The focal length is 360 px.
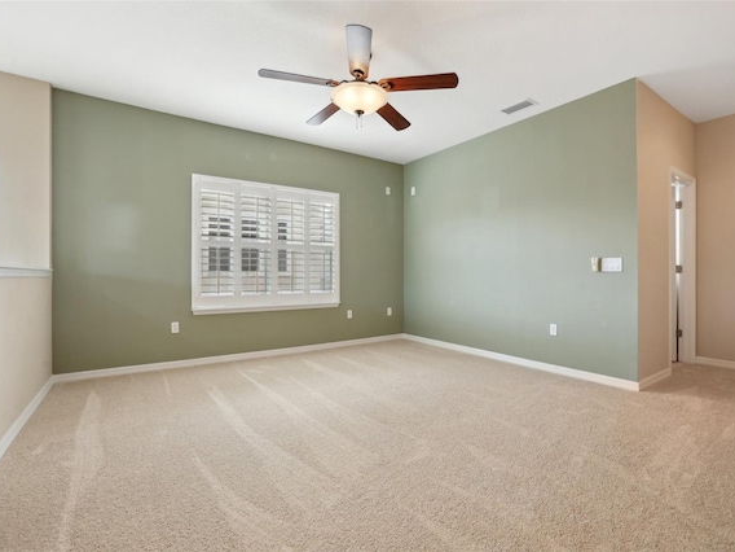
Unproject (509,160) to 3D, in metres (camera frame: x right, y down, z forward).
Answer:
(1.74, -1.42, 4.33)

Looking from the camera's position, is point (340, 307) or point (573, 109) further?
point (340, 307)

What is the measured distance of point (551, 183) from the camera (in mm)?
3890

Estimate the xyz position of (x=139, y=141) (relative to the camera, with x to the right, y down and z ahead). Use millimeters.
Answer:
(-2470, -1456, 4007)

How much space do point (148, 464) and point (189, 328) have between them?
2.37m

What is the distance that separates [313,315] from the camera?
512 centimetres

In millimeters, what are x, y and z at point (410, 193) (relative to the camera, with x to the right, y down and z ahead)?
(721, -1346, 5863)

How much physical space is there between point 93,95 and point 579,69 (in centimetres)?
465

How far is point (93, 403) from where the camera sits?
3065 millimetres

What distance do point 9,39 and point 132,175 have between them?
4.45ft

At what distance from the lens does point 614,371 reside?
11.0 ft

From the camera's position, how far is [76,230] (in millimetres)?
3725

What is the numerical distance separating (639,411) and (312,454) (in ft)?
8.23

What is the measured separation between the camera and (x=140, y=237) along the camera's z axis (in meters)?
4.01

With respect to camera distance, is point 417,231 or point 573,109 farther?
point 417,231

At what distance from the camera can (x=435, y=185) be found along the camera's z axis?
5.40 m

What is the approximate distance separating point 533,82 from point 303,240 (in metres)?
3.26

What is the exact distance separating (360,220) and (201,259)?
2.33 m

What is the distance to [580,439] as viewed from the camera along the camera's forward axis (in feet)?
7.46

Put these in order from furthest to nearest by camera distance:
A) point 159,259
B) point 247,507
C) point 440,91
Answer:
point 159,259 → point 440,91 → point 247,507

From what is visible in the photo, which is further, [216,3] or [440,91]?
[440,91]

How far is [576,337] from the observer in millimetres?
3662

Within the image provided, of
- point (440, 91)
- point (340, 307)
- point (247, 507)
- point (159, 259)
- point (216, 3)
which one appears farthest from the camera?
point (340, 307)
